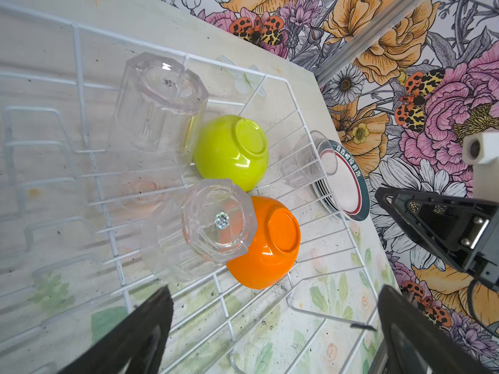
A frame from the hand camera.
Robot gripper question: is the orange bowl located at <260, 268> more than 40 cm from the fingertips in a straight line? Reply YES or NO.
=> NO
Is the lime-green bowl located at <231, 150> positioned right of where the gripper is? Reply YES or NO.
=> NO
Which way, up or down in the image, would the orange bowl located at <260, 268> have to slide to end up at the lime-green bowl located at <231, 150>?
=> up
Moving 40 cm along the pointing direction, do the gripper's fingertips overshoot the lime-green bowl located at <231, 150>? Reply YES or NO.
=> YES
